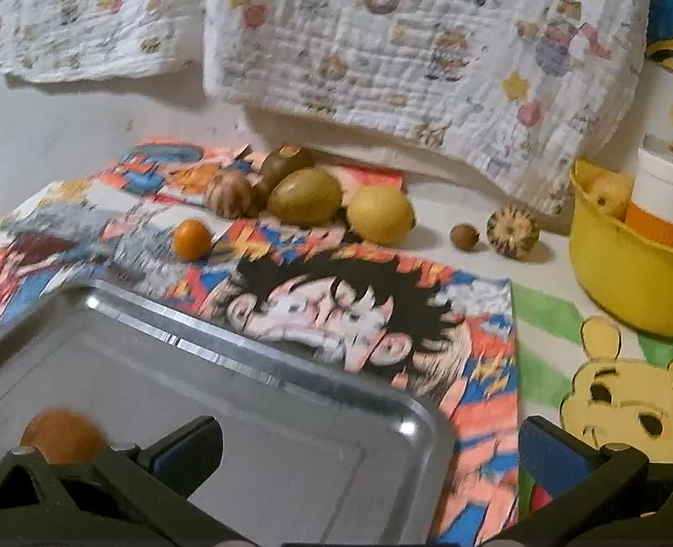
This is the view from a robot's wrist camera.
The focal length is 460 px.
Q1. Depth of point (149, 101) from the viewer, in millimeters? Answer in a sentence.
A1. The estimated depth of point (149, 101) from the camera is 582 millimeters.

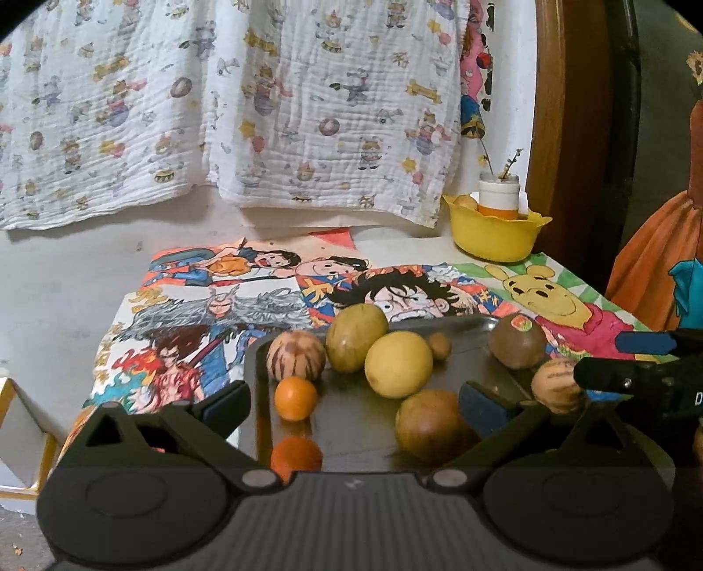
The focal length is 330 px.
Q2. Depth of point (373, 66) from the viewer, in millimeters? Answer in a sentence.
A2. The estimated depth of point (373, 66) from the camera is 461 millimeters.

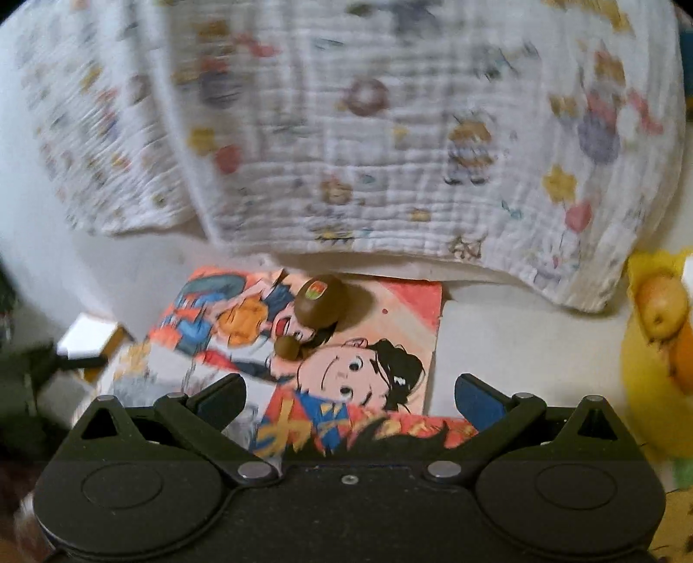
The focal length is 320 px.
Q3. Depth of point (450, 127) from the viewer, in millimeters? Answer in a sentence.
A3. The estimated depth of point (450, 127) from the camera is 214 millimeters.

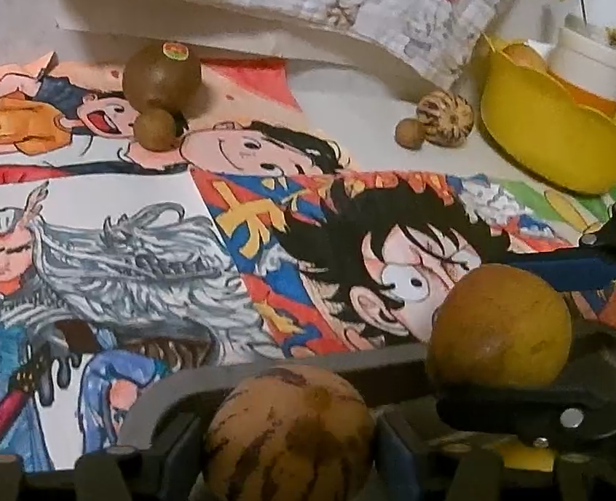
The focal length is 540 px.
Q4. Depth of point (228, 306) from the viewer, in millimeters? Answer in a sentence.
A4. The estimated depth of point (228, 306) from the camera is 240 millimeters.

